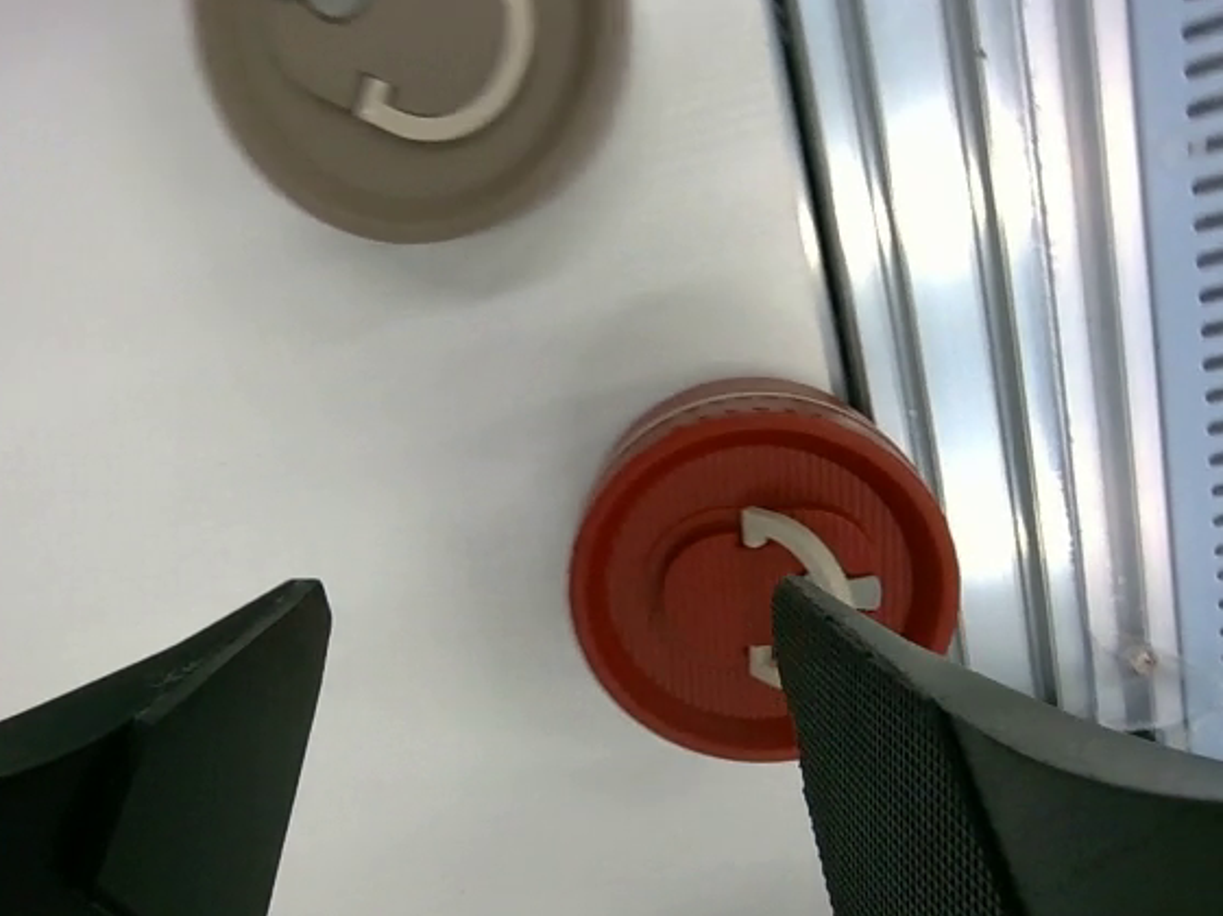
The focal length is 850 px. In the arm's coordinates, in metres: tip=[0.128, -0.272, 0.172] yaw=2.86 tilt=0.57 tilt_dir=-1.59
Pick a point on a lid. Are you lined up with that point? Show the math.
Lid: at (410, 101)
Where the gripper would land: (625, 395)
Offset right in the image ≈ -0.053 m
Offset up in the image ≈ 0.092 m
Image right, in the arm's axes = (cos(yaw), sin(yaw)) = (cos(2.86), sin(2.86)) = (-0.961, 0.278)
Image up, in the arm's axes = (-sin(yaw), cos(yaw)) = (-0.278, -0.961)
Move = offset right × image right + offset up × image up = -0.053 × (-0.961, 0.278) + 0.092 × (-0.278, -0.961) = (0.025, -0.103) m
New position = tip + move = (0.128, -0.272) + (0.025, -0.103) = (0.153, -0.375) m
Distance to move = √(0.025² + (-0.103)²) = 0.106 m
Lined up (within 0.02 m)? 0.106 ≥ 0.02, so no
